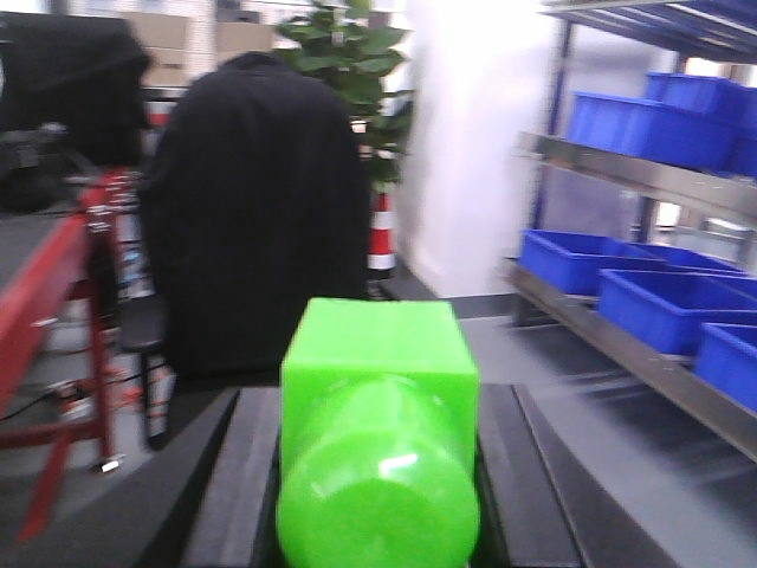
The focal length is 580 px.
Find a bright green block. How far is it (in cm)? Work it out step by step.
Position in the image: (379, 343)
Edges: (280, 433), (477, 433)
Apparent span = 477 - 280 = 197 px
Real span ≈ 2.9 cm
Depth = focal length · real span / apparent span = 580 · 2.9 / 197 = 8.5 cm
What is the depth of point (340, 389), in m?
0.086
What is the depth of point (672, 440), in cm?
196.0
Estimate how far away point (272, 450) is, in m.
0.091
